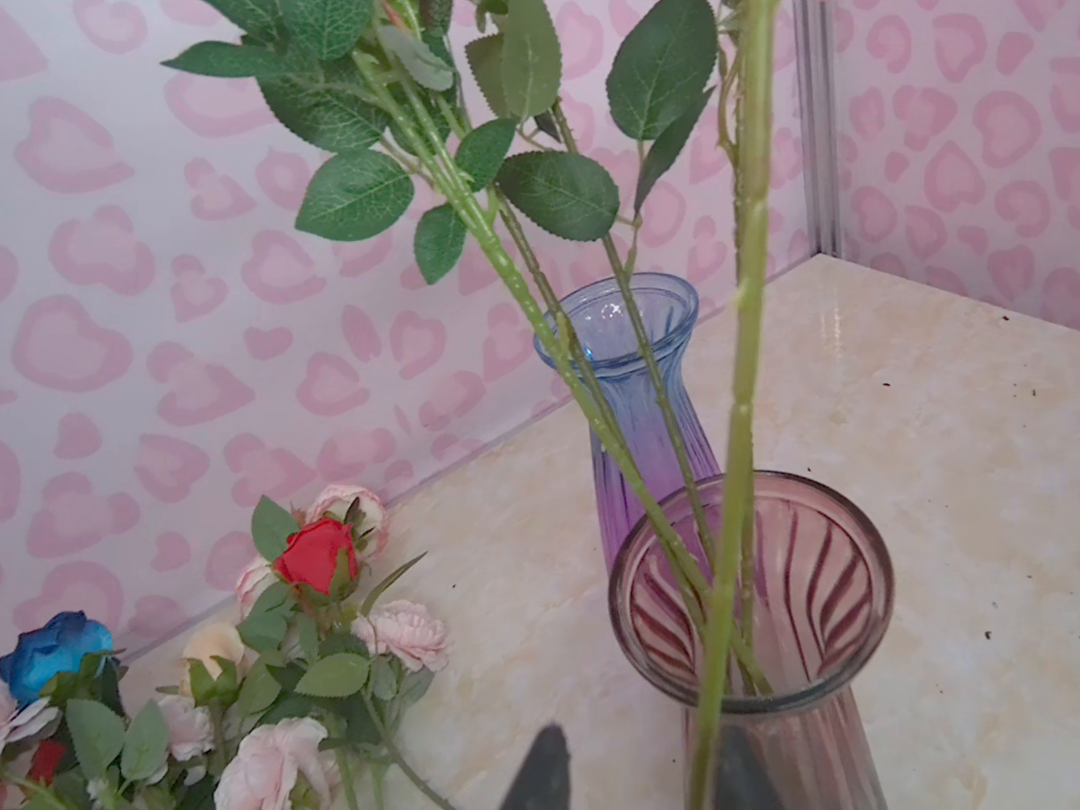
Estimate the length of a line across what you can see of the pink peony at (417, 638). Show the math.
True size ≈ 6.4 cm
Opposite edges: (364, 616), (447, 651)
Size in the image = √((447 − 364)² + (651 − 616)²) = 90 px
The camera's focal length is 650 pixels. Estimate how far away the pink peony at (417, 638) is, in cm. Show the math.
Distance = focal length × true size / size in the image = 650 × 6.4 / 90 = 46.2 cm
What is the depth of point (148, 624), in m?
0.597
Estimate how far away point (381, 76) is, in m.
0.224
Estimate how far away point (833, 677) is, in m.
0.191
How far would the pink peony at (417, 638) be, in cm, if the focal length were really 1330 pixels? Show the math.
Distance = focal length × true size / size in the image = 1330 × 6.4 / 90 = 94.6 cm
